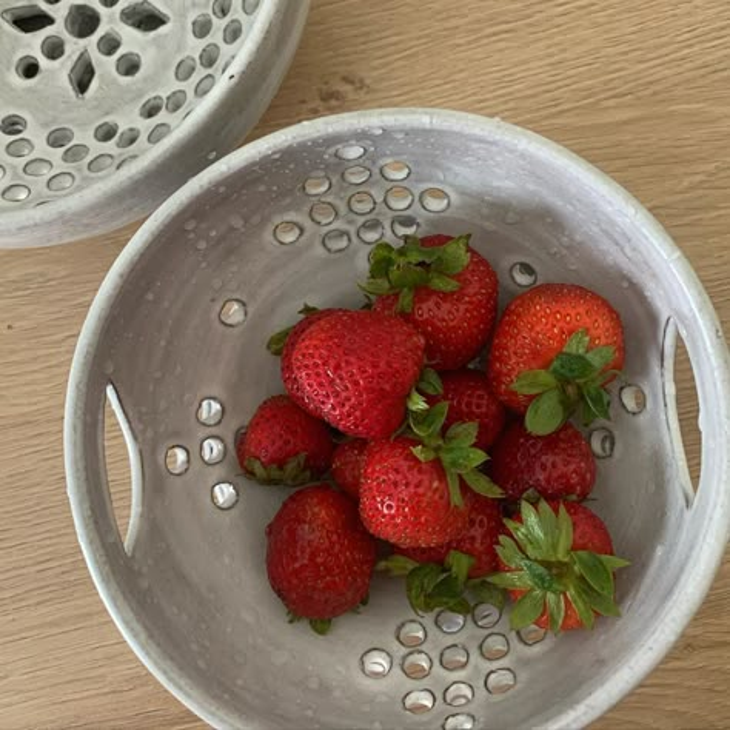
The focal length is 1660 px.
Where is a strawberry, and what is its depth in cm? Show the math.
Position in the image: (319, 555)
Edges: (314, 485), (325, 632)
Size in pixels = sqrt((325 - 314)**2 + (632 - 485)**2) = 147 px
Real size ~ 4.8 cm
Distance from the camera = focal length * real size / size in pixels = 1660 * 4.8 / 147 = 54.2 cm
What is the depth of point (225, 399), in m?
0.576
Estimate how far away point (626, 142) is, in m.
0.569
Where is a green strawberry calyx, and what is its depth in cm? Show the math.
Position in the image: (553, 570)
Edges: (504, 521), (619, 615)
Size in pixels = sqrt((619 - 504)**2 + (615 - 521)**2) = 149 px
Real size ~ 4.6 cm
Distance from the camera = focal length * real size / size in pixels = 1660 * 4.6 / 149 = 51.2 cm
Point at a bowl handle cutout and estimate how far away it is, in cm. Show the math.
Position in the image: (681, 410)
Edges: (670, 318), (690, 505)
Size in pixels = sqrt((690 - 670)**2 + (505 - 318)**2) = 188 px
Real size ~ 6.4 cm
Distance from the camera = focal length * real size / size in pixels = 1660 * 6.4 / 188 = 56.5 cm
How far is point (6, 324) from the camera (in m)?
0.582
